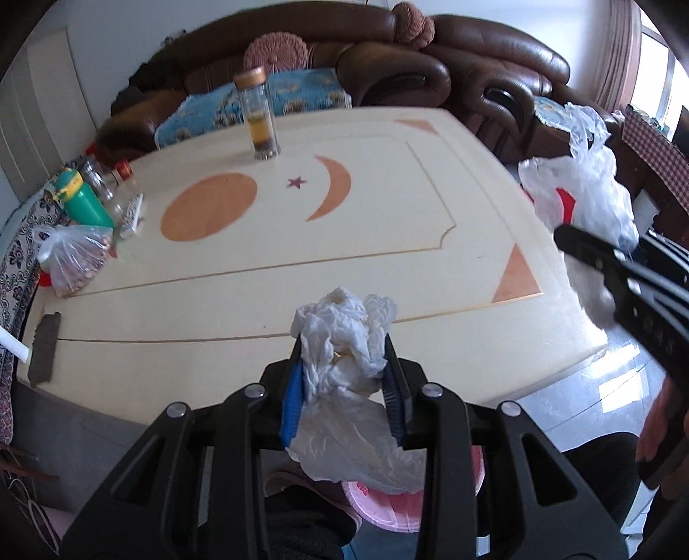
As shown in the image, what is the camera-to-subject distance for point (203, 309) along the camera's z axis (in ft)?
1.040

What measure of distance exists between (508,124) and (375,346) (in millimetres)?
1524

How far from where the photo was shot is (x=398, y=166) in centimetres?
47.7

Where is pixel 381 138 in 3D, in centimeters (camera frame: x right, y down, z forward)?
(8.4, -32.1, 55.0)

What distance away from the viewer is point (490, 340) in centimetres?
28.0

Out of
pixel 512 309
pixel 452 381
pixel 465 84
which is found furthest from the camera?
pixel 465 84

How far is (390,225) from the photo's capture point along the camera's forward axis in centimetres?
38.8

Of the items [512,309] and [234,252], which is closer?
[512,309]

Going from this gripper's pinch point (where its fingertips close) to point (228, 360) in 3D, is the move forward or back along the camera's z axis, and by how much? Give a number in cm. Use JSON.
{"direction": "forward", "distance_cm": 14.7}

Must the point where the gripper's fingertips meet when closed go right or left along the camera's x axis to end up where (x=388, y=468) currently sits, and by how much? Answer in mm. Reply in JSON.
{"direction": "right", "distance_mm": 20}

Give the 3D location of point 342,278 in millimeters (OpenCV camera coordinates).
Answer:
(-2, 2, 336)

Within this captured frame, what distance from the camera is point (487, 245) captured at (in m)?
0.361

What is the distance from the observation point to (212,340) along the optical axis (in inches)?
11.47

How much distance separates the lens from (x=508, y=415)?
0.062 m

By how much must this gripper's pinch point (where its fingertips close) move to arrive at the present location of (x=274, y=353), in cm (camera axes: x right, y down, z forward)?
(-7.9, 5.1, 15.2)

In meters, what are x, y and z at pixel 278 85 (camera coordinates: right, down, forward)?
(-0.311, -0.896, 0.977)

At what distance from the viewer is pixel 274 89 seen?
958mm

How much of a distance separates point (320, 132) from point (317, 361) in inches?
24.21

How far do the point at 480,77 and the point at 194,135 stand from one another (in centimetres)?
134.5

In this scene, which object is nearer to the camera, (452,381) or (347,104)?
(452,381)

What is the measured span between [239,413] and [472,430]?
7.0 centimetres

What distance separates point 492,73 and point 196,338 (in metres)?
1.471

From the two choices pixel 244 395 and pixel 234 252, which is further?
pixel 234 252

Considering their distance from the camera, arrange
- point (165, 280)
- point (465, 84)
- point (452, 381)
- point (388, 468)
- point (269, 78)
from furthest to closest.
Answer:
point (269, 78) > point (465, 84) > point (165, 280) > point (452, 381) > point (388, 468)

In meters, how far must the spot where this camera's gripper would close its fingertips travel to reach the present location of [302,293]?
0.203

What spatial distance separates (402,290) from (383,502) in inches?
17.41

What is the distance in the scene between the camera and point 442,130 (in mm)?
584
